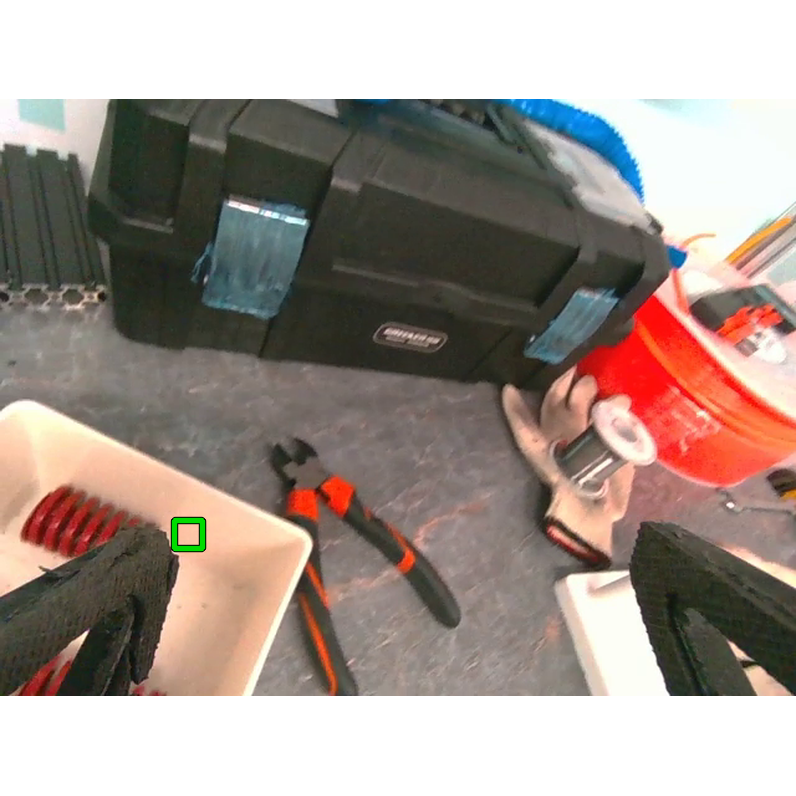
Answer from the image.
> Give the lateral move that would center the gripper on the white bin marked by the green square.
left: 118 millimetres
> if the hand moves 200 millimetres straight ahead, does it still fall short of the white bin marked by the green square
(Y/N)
N
